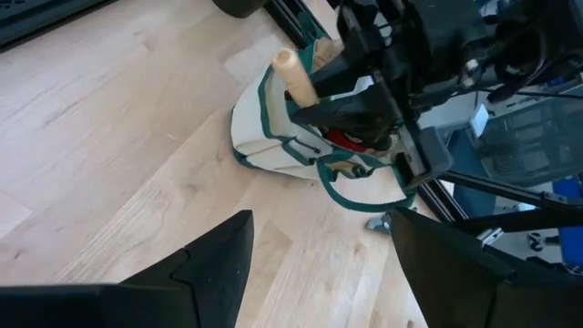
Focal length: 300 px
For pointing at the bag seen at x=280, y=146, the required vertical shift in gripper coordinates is down.
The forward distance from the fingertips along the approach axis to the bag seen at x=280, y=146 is 8.1 inches.
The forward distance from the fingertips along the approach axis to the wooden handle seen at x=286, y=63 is 5.4 inches.
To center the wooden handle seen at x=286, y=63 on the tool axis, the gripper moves 0.6 inches left and 2.1 inches up.
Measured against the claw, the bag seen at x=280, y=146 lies left.
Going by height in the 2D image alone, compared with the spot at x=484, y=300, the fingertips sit higher.
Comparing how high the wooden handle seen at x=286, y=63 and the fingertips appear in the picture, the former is higher.
